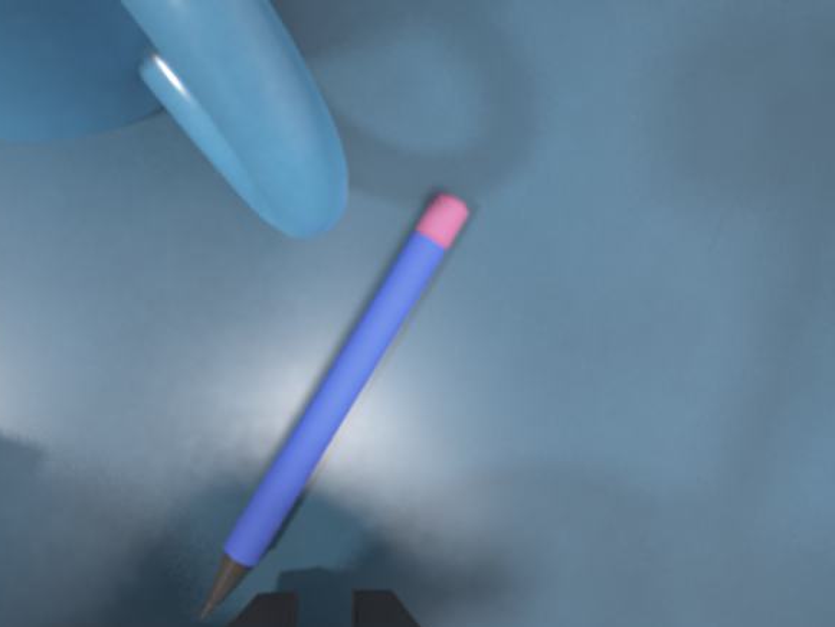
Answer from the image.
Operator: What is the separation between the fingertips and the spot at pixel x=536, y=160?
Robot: About 97 millimeters.
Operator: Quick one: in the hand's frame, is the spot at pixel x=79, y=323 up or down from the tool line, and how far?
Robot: Up 50 millimeters.
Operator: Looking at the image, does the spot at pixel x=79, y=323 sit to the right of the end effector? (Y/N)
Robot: N.
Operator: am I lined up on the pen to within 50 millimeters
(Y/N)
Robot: Y.
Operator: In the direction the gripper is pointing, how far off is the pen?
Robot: About 15 millimeters.
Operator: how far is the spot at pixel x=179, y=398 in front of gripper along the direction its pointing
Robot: About 18 millimeters.
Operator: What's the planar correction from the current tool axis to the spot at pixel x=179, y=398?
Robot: Left 28 millimeters and up 35 millimeters.
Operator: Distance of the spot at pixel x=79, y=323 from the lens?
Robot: About 117 millimeters.
